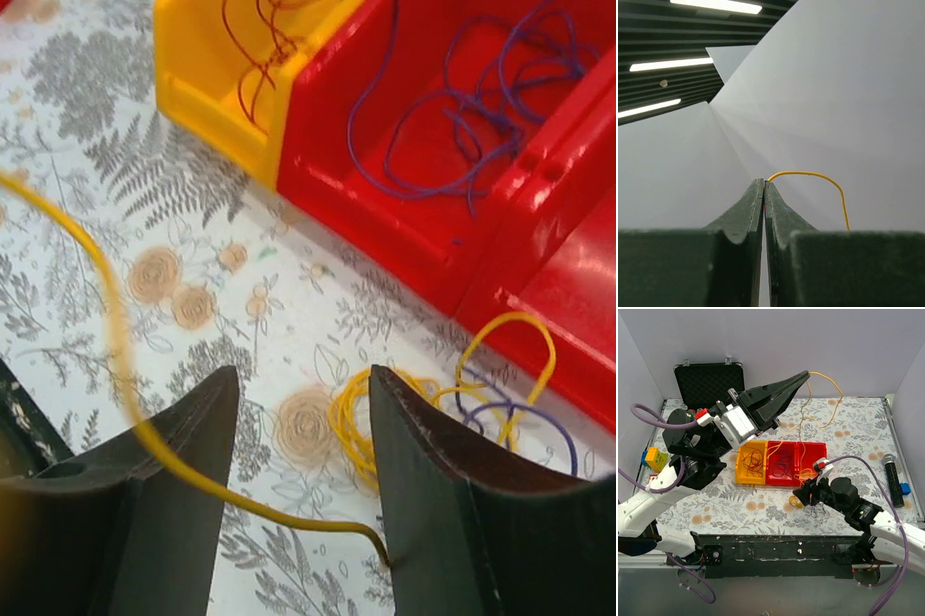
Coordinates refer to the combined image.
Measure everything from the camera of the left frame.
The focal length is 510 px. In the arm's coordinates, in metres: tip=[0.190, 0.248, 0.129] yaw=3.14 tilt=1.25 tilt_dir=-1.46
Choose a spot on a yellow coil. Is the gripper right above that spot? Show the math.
Yellow coil: at (348, 425)
Where the gripper would land: (379, 430)
Error right in the picture: about -0.015 m
Error up in the picture: about 0.004 m
Picture right, in the arm's axes = (cos(yaw), sin(yaw)) = (cos(3.14), sin(3.14)) = (-1.000, 0.002)
Picture up, in the arm's axes = (-sin(yaw), cos(yaw)) = (-0.002, -1.000)
Move = error right * picture right + error up * picture up = -0.015 * (-1.000, 0.002) + 0.004 * (-0.002, -1.000) = (0.015, -0.004) m
Target = tip + move = (0.190, 0.248) + (0.015, -0.004) = (0.205, 0.244) m
Distance to move = sqrt(0.015^2 + (-0.004)^2) = 0.016 m
Lined up (within 0.02 m)? 0.016 < 0.02, so yes
